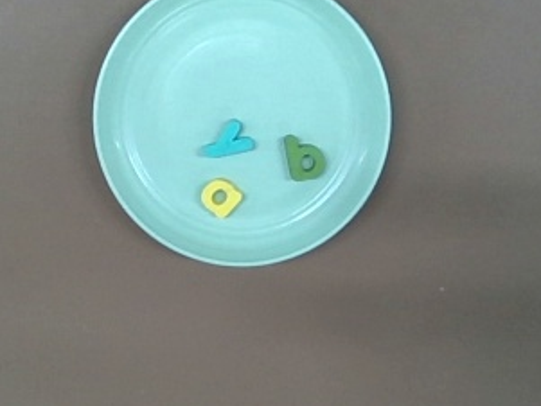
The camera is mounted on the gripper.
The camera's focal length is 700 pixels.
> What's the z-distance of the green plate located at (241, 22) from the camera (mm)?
467
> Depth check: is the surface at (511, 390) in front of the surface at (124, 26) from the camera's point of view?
No
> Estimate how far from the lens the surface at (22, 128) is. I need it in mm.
487
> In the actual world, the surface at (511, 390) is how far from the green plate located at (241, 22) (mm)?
343
